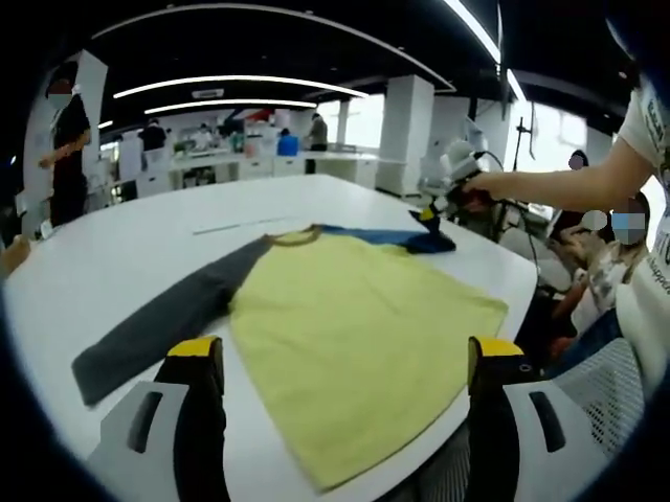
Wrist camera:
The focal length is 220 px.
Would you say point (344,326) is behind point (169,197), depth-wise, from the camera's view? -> no
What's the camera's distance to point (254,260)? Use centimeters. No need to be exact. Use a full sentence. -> The z-distance from the camera to point (254,260) is 38 cm.
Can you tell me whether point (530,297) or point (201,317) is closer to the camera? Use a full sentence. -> In the comparison between point (530,297) and point (201,317), the closer to the camera is point (201,317).
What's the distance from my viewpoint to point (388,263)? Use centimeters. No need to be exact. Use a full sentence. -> The z-distance from the camera to point (388,263) is 41 cm.
